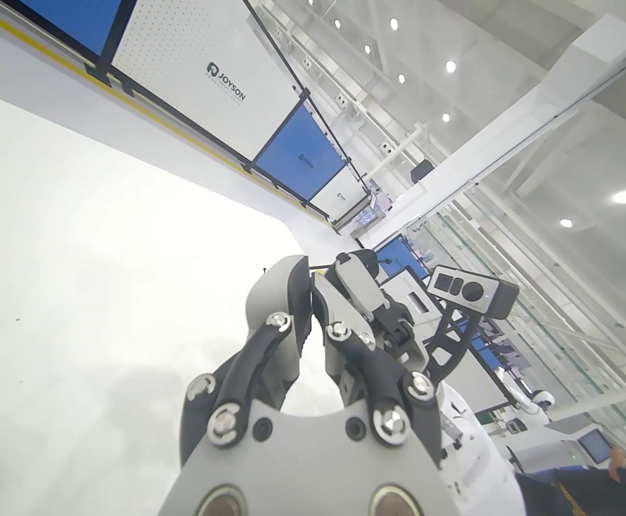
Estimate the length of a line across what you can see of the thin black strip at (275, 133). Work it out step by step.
True size ≈ 86.6 cm
Endpoints: (254, 163), (308, 90)
Apparent size = sqrt((308 - 254)^2 + (163 - 90)^2) = 91 px
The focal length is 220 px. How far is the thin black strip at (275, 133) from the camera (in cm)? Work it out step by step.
Distance from the camera = focal length * true size / apparent size = 220 * 86.6 / 91 = 209.4 cm
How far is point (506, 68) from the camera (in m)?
2.388
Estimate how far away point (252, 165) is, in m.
2.461
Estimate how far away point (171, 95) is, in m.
1.610
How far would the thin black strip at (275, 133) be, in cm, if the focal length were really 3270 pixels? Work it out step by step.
Distance from the camera = focal length * true size / apparent size = 3270 * 86.6 / 91 = 3111.9 cm
